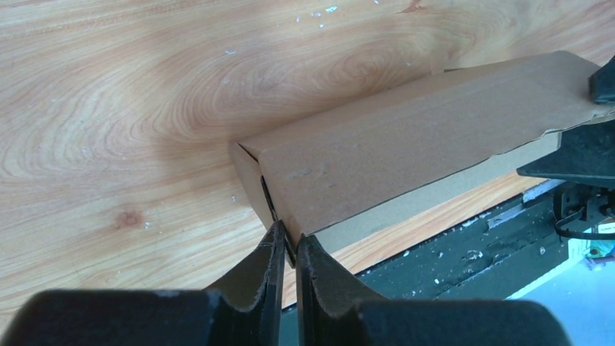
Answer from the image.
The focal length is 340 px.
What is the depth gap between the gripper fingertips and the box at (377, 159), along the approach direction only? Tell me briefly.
2.4 cm.
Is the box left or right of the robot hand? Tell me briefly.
Looks like right.
